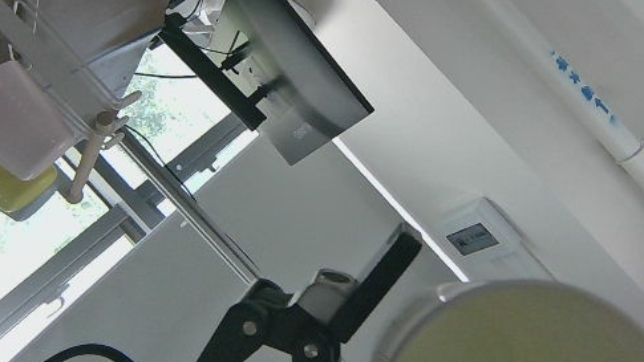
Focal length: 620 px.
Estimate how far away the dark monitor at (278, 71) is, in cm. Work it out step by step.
Actual span ≈ 31.1 cm
Opposite edges: (224, 3), (331, 138)
Span in the image = √((331 - 224)² + (138 - 3)²) = 172 px
Depth = focal length · actual span / span in the image = 620 · 31.1 / 172 = 112.1 cm
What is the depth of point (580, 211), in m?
2.348
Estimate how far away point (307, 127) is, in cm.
117.1
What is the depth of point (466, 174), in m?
2.555
